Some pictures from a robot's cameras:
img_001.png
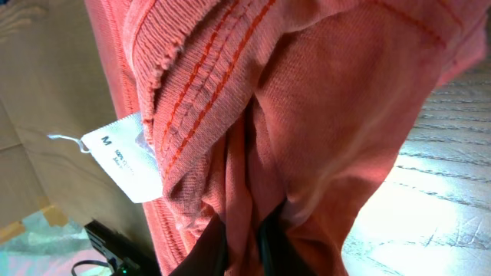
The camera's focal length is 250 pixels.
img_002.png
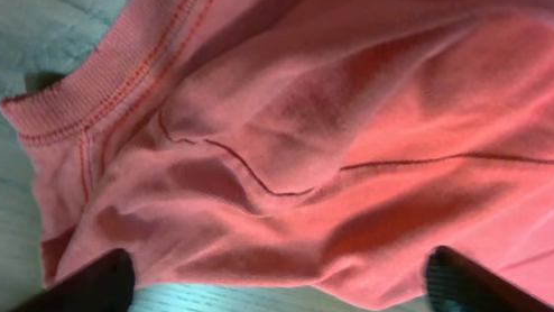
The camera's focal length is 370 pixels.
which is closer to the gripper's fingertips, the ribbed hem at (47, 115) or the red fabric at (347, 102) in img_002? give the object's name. the red fabric
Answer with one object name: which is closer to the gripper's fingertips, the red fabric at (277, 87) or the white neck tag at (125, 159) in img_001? the red fabric
